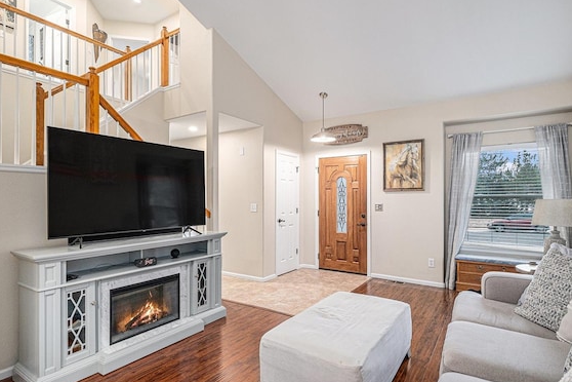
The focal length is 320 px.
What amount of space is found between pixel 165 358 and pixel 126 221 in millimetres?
1205

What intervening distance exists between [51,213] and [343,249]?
4235 millimetres

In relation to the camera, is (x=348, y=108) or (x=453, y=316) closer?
(x=453, y=316)

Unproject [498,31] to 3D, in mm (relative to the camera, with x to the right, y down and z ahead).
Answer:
(2221, -1662, 3348)

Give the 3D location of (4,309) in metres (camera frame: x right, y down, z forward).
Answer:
(-2.07, 0.87, 2.35)

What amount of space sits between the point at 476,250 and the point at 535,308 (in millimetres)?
2812

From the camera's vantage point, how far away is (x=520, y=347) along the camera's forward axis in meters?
1.71

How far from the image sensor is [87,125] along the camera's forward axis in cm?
303

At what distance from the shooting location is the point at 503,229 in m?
4.51

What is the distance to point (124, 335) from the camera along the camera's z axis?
2.65 metres

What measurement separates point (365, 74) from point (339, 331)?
11.6ft

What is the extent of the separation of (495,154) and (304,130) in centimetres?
307

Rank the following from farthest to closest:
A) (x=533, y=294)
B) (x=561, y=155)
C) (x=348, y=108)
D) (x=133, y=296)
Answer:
(x=348, y=108)
(x=561, y=155)
(x=133, y=296)
(x=533, y=294)

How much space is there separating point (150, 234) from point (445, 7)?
3.70 m

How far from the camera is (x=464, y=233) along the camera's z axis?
4527 mm

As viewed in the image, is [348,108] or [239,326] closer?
[239,326]

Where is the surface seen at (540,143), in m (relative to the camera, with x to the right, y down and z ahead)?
(3.34, -0.62, 4.17)

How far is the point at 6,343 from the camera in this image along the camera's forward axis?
2.36m

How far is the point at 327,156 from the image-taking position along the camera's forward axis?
18.7ft

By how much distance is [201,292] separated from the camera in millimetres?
3338

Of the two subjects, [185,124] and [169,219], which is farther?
[185,124]

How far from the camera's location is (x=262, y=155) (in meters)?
4.98

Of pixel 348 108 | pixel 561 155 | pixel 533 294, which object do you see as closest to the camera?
pixel 533 294
